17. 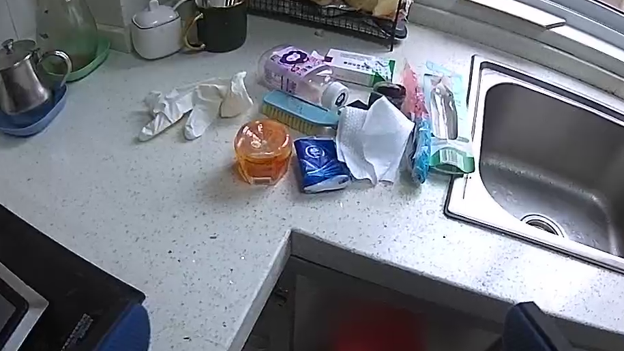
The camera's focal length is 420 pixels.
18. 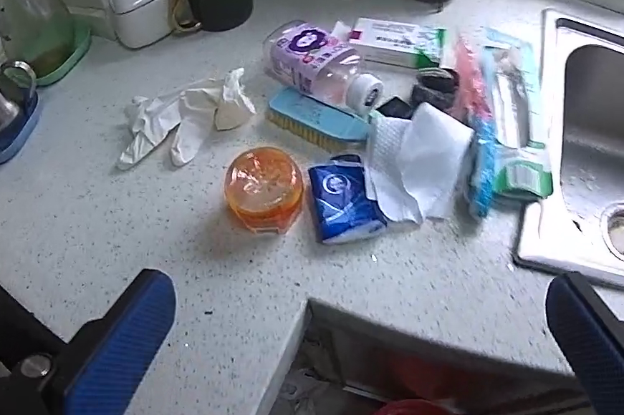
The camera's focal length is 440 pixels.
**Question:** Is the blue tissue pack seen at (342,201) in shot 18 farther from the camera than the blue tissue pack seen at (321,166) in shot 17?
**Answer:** no

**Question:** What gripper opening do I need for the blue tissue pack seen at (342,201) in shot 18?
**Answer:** about 4.9 cm

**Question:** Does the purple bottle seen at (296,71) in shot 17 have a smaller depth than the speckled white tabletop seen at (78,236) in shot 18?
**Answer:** no

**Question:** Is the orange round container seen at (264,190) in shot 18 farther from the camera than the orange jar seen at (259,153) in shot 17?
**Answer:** no

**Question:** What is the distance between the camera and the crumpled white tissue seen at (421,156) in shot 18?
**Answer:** about 37.5 cm

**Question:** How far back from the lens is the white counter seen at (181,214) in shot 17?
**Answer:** about 44.7 cm

